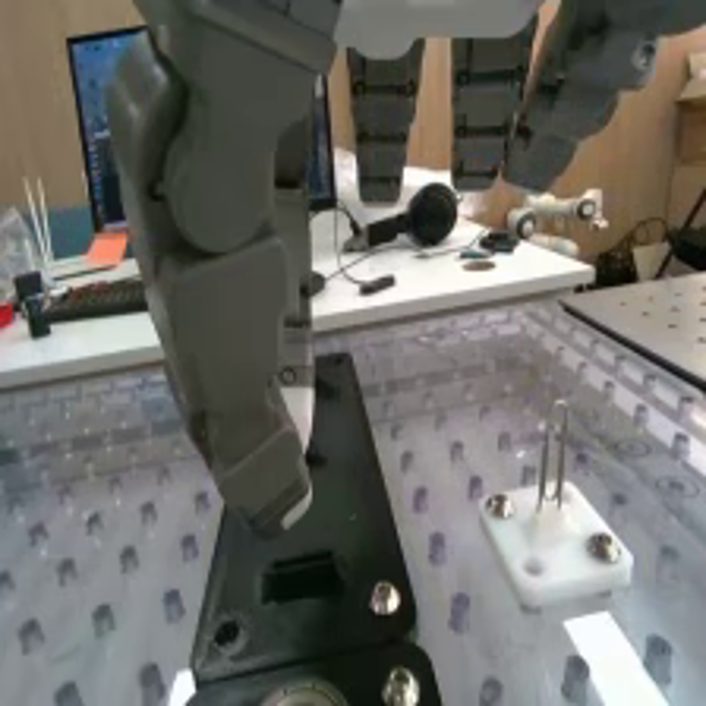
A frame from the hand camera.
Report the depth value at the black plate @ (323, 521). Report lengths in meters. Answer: About 0.170 m.
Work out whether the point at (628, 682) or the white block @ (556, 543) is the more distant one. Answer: The more distant is the white block @ (556, 543).
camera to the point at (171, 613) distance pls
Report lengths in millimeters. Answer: 153 mm, roughly.
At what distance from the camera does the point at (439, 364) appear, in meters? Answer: That's 0.298 m.
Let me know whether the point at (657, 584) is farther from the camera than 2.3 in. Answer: yes
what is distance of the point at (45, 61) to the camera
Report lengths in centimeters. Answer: 233.6 cm from the camera.
